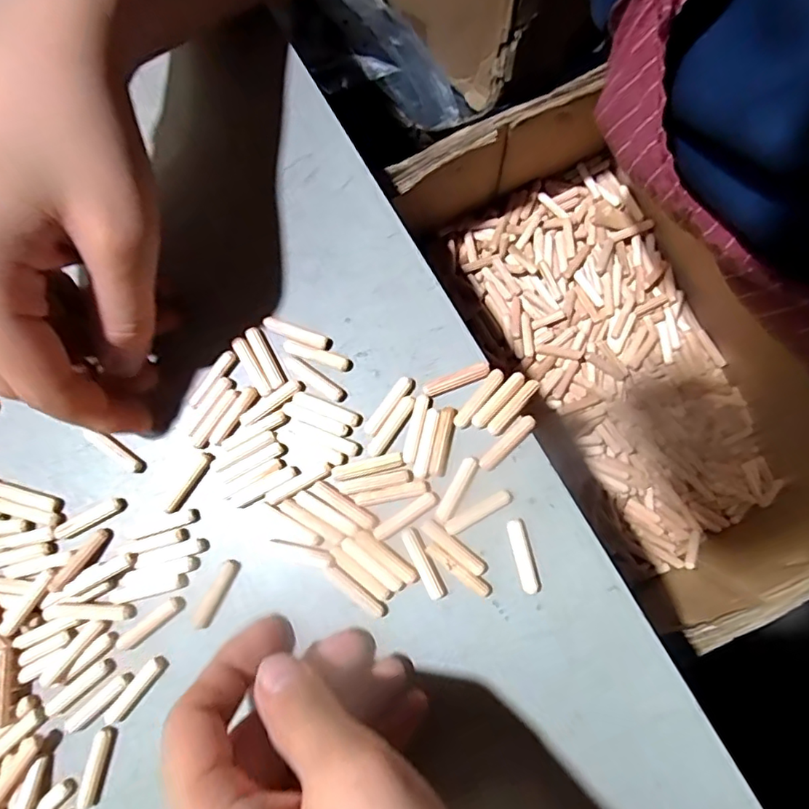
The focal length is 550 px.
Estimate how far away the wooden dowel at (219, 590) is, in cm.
22.5
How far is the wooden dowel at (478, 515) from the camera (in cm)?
22.3
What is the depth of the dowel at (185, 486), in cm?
23.0
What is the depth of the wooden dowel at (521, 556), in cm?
22.2
